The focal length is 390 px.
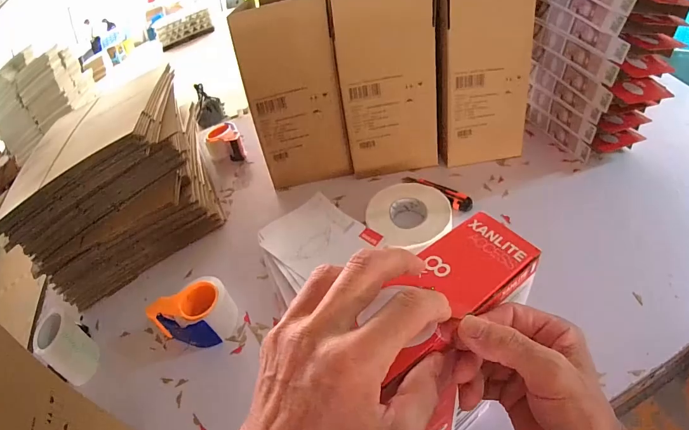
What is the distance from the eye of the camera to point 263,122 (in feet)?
2.65

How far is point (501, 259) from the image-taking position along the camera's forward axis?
24.6cm

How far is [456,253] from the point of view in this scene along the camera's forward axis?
10.13 inches

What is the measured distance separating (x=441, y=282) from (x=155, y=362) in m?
0.60

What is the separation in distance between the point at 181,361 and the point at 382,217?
455 millimetres

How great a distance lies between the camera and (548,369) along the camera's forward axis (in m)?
0.17

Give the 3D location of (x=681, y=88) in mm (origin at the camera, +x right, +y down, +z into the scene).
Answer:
(1321, -609, 1113)

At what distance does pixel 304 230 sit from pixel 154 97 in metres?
0.47

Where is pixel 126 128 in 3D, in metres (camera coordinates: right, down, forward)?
(-0.406, -0.166, 0.624)

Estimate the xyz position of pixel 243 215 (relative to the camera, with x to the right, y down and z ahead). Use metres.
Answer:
(-0.232, -0.005, 0.870)

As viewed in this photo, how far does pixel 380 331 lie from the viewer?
169 mm

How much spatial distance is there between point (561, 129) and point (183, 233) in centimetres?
92.3

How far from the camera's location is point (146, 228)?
74.2 cm

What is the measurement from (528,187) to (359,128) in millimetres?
382

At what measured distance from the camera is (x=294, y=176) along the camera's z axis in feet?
2.93

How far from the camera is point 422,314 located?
0.18m

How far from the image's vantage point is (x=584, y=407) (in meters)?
0.16
